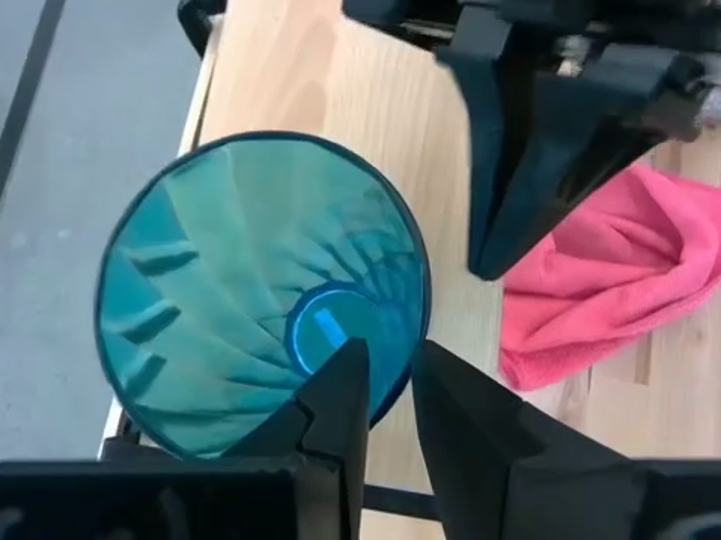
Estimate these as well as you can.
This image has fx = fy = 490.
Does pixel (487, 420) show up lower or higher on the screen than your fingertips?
lower
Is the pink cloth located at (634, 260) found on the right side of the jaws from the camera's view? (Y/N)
Y
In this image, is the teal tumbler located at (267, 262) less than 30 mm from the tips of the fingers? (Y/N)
N
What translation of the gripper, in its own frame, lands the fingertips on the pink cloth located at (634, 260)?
222 mm right, 68 mm down, 276 mm forward
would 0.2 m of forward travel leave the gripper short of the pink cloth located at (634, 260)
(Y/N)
Y
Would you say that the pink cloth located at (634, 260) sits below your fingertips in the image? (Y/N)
N
